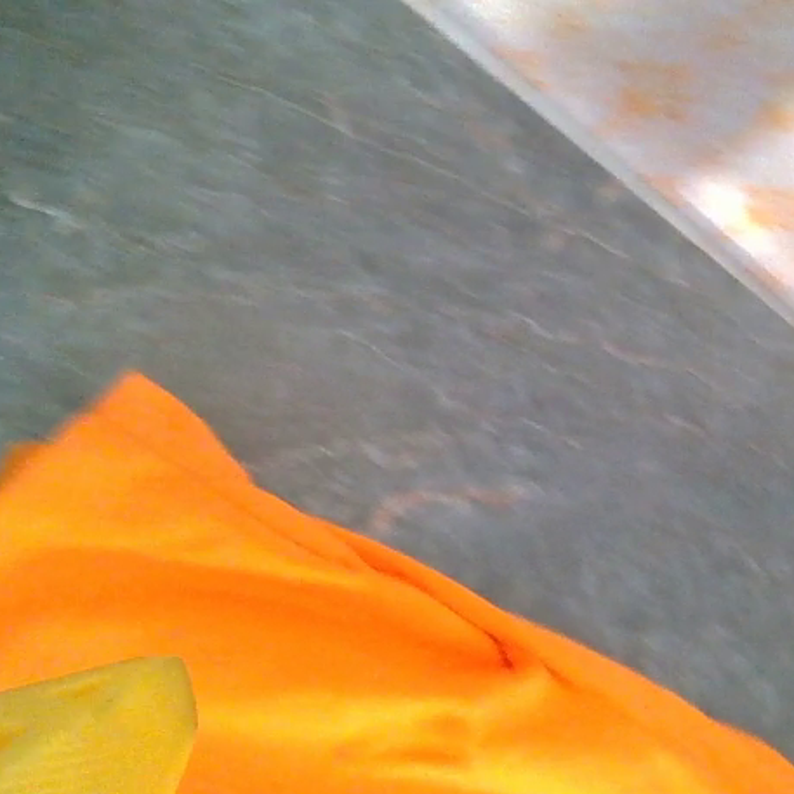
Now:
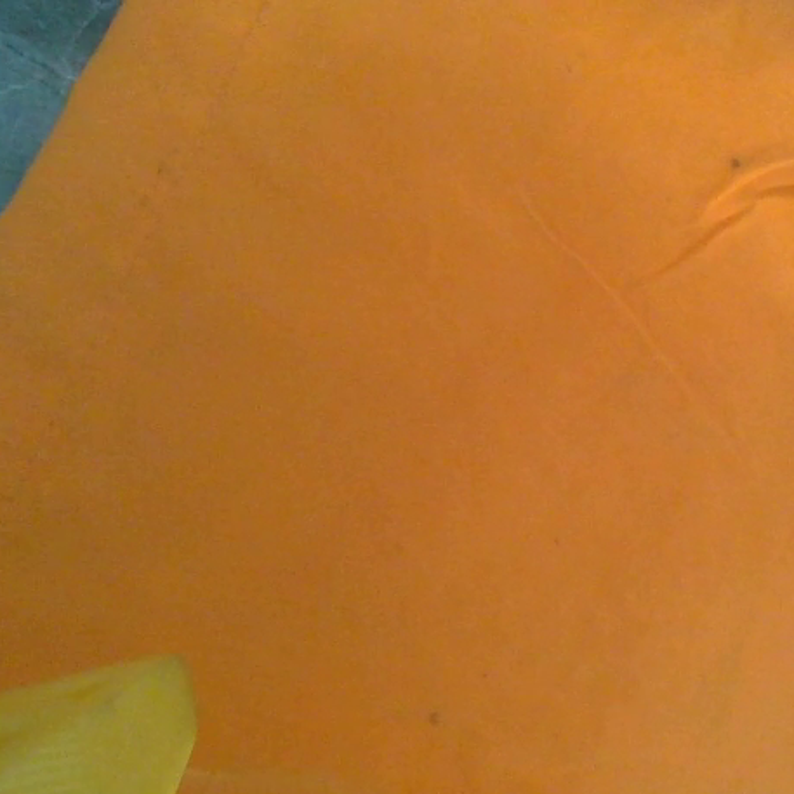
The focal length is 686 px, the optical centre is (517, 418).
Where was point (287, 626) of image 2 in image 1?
out of view
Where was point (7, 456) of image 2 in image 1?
out of view
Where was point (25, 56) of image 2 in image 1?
out of view
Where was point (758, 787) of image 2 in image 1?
out of view
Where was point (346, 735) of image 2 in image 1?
out of view
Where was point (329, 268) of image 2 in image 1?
out of view
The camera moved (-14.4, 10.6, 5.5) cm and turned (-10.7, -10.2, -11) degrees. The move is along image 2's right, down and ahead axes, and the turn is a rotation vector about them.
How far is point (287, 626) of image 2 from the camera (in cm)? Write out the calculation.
Same point in image 1: out of view, so can't triangulate
Estimated depth ≈ 14.7 cm
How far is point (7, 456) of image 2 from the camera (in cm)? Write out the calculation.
Same point in image 1: out of view, so can't triangulate
Estimated depth ≈ 12.3 cm
